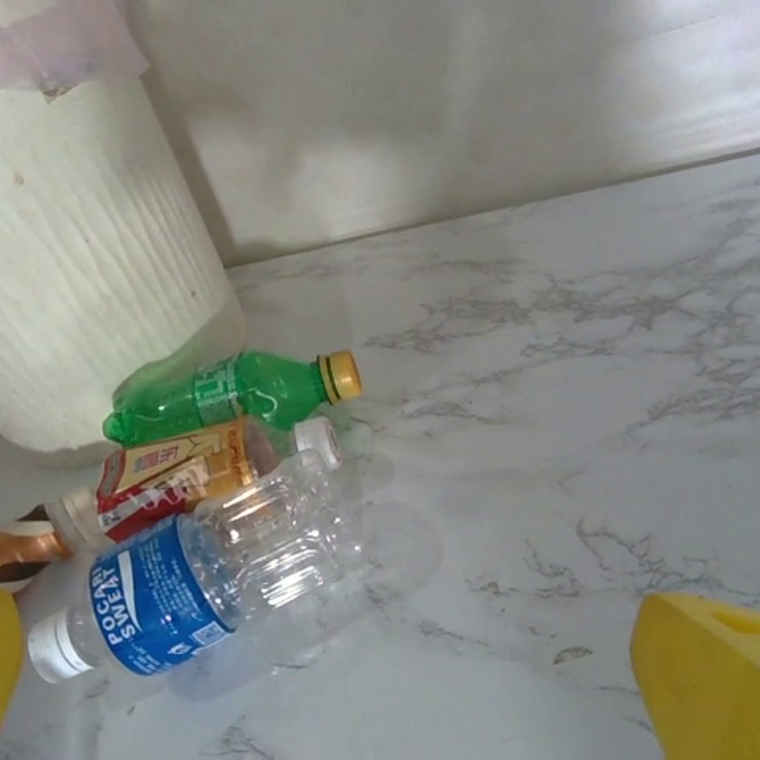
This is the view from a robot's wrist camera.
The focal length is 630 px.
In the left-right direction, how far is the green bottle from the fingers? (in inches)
Close to 1.2 in to the left.

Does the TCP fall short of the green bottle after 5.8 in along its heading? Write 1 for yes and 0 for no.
1

